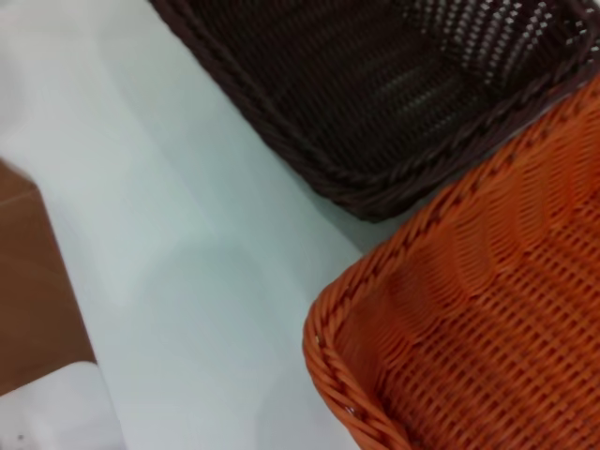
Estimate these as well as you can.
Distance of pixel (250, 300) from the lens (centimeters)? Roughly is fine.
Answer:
35
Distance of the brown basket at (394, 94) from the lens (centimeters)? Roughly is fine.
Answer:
42
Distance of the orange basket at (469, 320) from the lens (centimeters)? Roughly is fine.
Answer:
34
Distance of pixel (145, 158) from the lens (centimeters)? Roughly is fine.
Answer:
40
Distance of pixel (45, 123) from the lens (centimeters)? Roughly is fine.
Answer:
41
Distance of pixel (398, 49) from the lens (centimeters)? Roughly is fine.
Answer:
44
